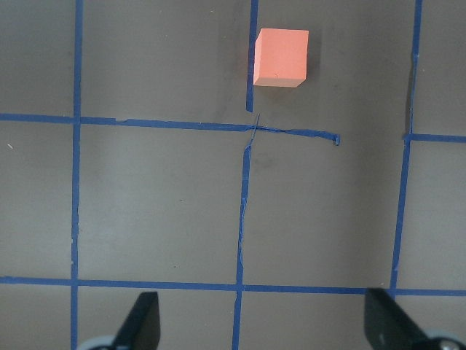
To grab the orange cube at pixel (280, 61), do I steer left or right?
right

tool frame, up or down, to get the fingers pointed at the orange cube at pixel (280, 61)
up

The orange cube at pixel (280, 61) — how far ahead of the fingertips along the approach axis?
approx. 285 mm

